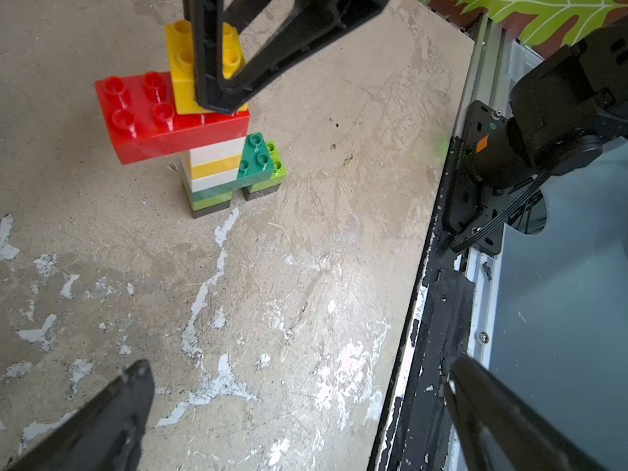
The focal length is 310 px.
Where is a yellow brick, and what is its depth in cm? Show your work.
Position in the image: (224, 165)
Edge pixels: (183, 165), (238, 167)
Size in the image = √((238 - 183)² + (167 - 165)²) = 55 px
Physical size ≈ 3.3 cm
Depth = focal length · physical size / size in the image = 310 · 3.3 / 55 = 18.6 cm
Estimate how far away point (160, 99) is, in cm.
14.2
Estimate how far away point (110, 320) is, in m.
0.221
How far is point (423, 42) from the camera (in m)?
0.450
